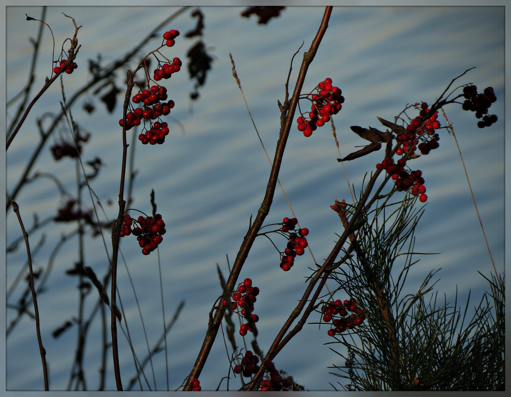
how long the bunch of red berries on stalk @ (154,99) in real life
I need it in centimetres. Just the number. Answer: 12.2
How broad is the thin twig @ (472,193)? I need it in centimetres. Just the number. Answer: 0.2
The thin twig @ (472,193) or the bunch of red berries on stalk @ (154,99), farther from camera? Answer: thin twig
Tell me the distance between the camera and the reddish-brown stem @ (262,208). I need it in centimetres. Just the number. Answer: 73.6
